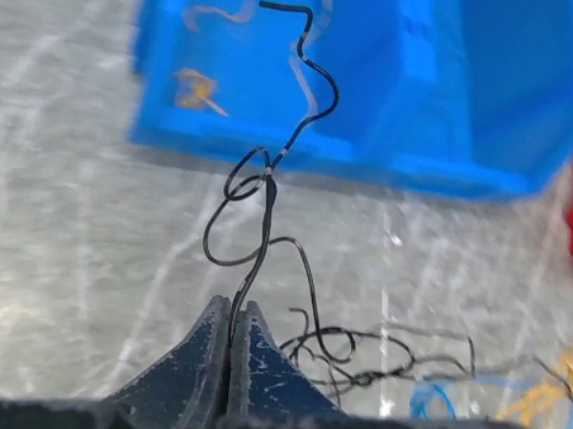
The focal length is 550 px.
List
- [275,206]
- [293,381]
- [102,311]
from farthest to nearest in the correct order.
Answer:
[275,206]
[102,311]
[293,381]

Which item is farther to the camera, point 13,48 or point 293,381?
point 13,48

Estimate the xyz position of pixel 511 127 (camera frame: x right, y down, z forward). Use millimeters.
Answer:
(177, -68, 444)

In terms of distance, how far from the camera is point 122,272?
33.3 cm

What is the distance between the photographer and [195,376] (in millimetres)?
88

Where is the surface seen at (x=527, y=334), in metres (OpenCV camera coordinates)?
(0.201, 0.101, 0.460)

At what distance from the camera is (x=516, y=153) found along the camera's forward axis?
0.434 meters

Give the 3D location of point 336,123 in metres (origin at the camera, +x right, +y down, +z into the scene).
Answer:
(0.034, -0.062, 0.384)

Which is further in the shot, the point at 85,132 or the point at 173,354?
the point at 85,132

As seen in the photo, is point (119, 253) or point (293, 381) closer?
point (293, 381)

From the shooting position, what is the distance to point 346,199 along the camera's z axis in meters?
0.417

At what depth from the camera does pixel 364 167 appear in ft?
1.215

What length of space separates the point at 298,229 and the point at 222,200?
2.34 inches

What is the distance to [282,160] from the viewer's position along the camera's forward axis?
0.361m

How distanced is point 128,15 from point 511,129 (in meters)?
0.301

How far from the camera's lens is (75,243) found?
326 mm

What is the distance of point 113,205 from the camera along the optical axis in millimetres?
342

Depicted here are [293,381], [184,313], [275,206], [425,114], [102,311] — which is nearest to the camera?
[293,381]

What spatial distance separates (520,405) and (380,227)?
18.5 cm

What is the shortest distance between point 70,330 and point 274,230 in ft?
0.492

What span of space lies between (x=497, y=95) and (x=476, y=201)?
0.088m

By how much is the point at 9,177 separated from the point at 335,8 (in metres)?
0.257

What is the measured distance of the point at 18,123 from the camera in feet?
1.082
